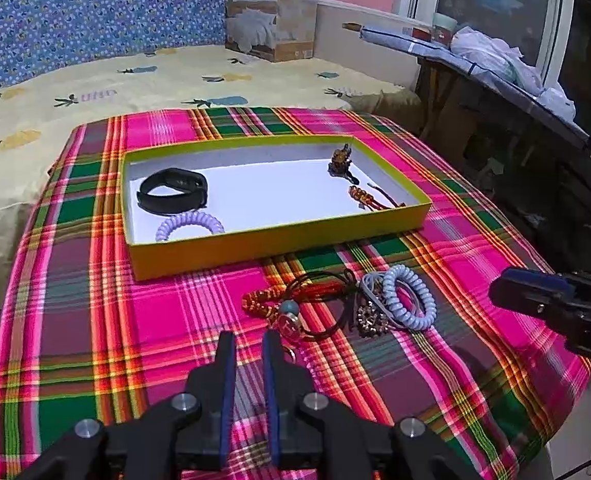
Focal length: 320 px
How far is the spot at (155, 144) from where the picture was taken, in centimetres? 36.7 centimetres
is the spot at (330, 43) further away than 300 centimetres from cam nope
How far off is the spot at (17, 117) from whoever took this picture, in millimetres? 580 millimetres
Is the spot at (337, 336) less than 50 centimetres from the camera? yep
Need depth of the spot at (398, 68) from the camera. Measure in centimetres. 127.9 centimetres
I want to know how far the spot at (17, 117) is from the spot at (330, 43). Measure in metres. 1.466 metres
